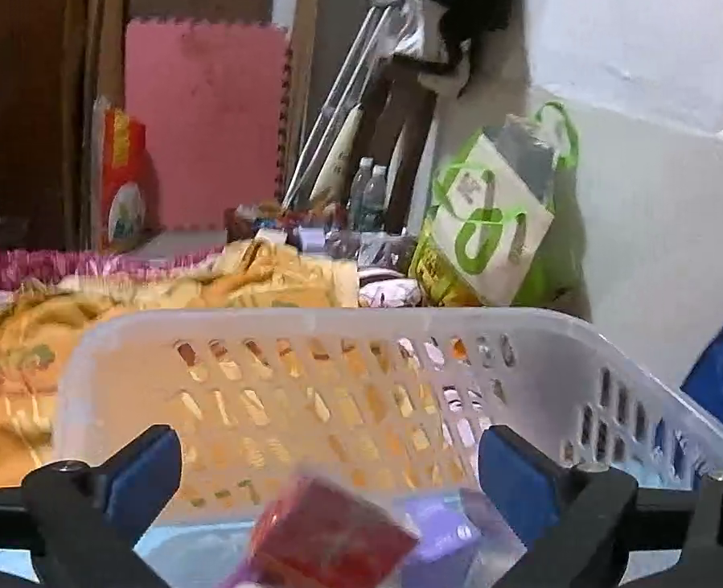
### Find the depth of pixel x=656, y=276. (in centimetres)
About 89.2 centimetres

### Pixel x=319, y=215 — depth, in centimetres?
About 176.7 centimetres

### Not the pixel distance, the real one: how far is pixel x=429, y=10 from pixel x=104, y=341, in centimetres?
About 116.9 centimetres

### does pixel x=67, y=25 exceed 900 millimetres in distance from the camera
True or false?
True

